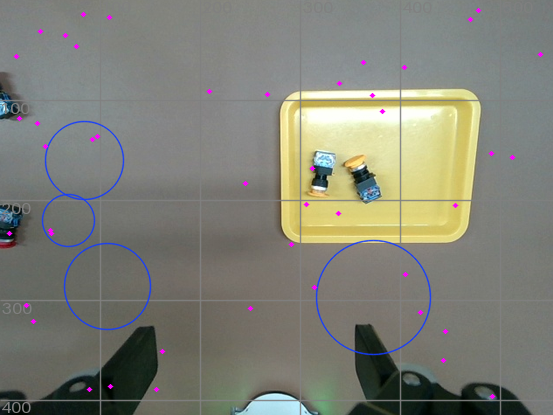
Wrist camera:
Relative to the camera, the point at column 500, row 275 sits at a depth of 642 millimeters.
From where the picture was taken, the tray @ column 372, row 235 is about 615 millimeters away.
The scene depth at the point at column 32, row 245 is 671 millimeters.
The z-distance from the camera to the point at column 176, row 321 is 693 millimeters.
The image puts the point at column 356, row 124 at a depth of 597 millimeters.
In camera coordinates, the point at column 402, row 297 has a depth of 660 millimeters.
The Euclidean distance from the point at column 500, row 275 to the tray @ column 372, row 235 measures 269 millimeters.
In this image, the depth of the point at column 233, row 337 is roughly 695 millimeters.
